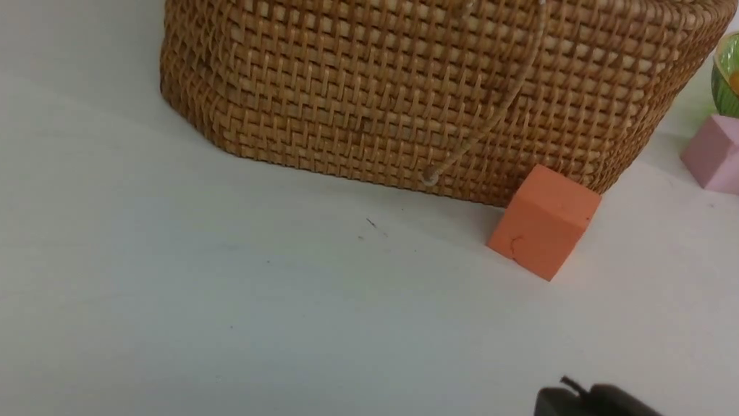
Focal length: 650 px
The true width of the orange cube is 3.5 cm.
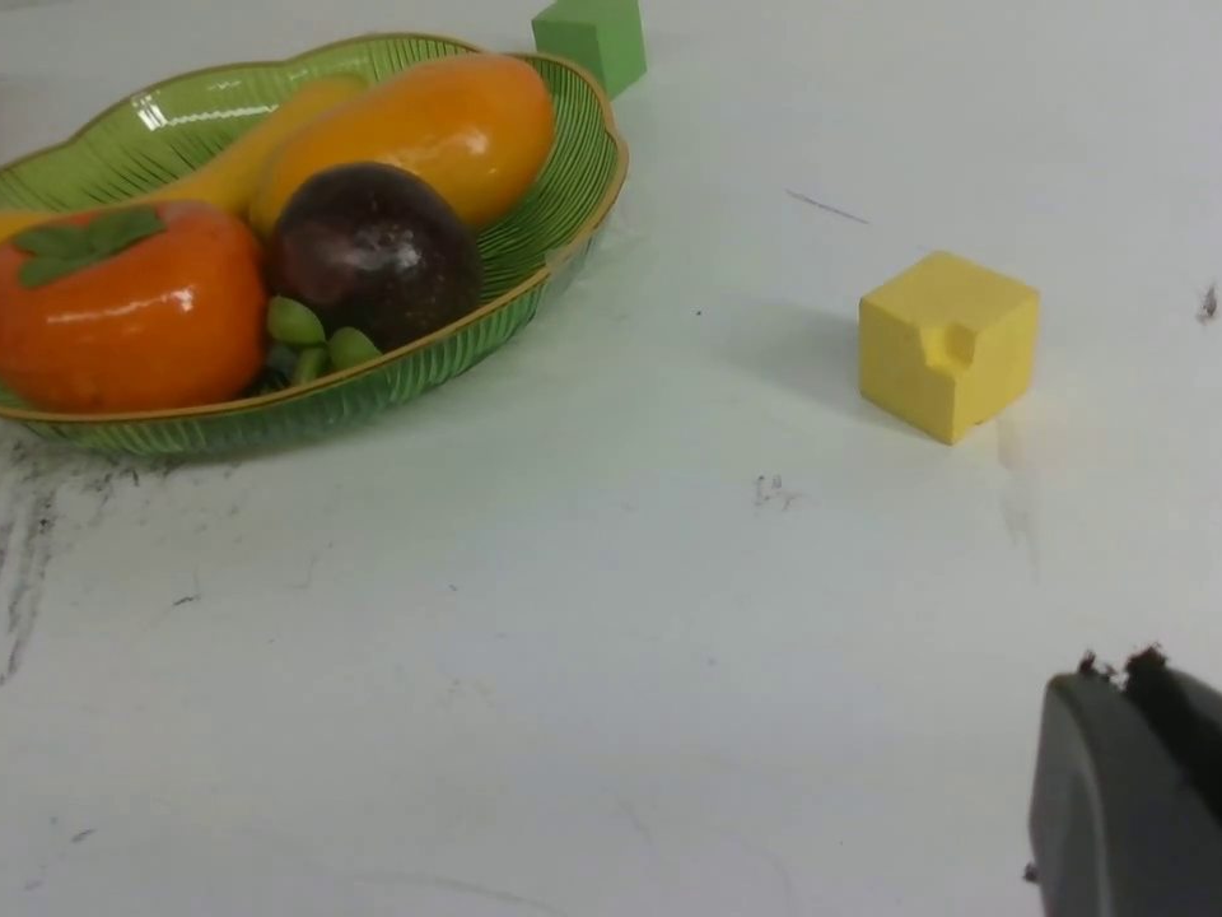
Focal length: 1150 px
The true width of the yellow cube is 5.2 cm.
